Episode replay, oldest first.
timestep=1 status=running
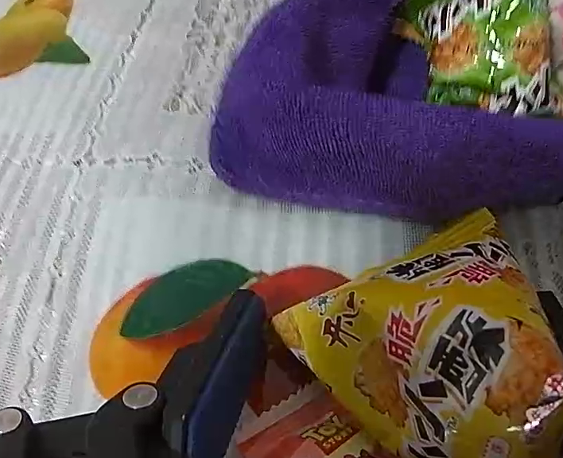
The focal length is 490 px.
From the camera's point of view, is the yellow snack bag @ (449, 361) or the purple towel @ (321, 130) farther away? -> the purple towel
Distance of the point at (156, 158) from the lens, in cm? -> around 16.0 centimeters
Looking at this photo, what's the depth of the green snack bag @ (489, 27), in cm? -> around 13.0 centimeters
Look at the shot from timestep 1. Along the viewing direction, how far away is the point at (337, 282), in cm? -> around 13.9 centimeters
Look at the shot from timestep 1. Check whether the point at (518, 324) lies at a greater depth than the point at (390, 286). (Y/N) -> N
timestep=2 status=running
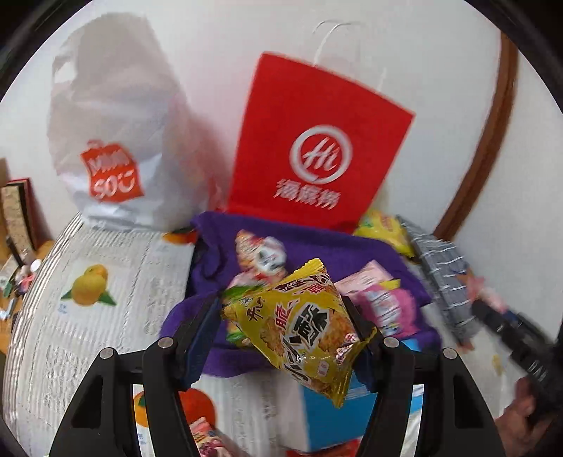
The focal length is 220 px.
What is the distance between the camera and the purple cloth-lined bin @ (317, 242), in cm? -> around 35.6 centimeters
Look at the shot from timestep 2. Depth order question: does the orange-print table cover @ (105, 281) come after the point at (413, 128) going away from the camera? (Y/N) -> N
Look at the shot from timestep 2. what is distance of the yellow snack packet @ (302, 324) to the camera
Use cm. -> around 8.5 centimeters
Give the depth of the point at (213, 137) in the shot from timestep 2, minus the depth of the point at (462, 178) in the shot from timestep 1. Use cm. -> 21.5 centimeters
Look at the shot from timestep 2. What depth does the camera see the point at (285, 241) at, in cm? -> around 34.0 centimeters
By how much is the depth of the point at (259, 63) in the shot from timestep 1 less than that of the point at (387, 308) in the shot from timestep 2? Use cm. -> 8.8 centimeters
